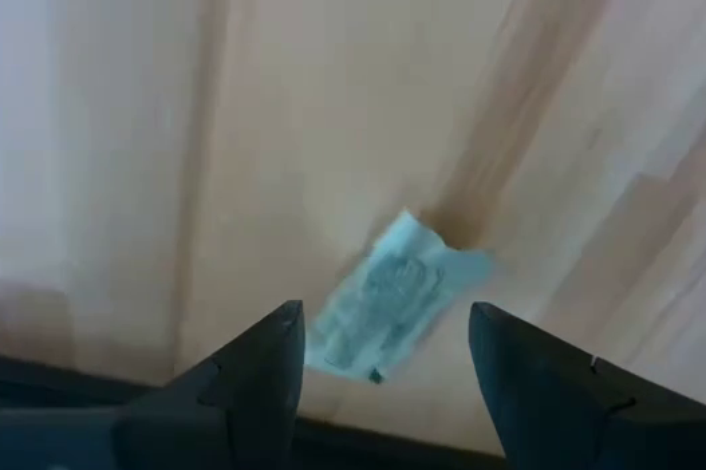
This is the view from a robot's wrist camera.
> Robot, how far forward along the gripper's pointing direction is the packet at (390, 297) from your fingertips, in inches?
0.4 in
